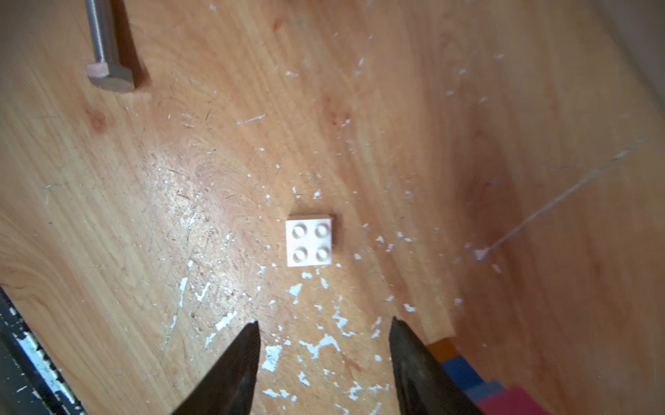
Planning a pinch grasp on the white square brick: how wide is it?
About 3.2 cm
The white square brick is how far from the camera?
About 16.4 cm
